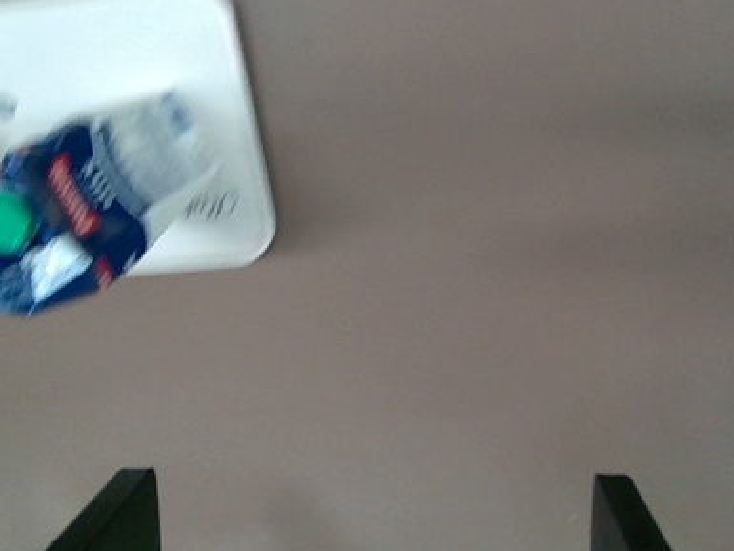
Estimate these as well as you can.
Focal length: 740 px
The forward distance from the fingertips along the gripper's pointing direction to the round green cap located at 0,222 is 23 cm.
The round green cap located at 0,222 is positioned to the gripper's left.
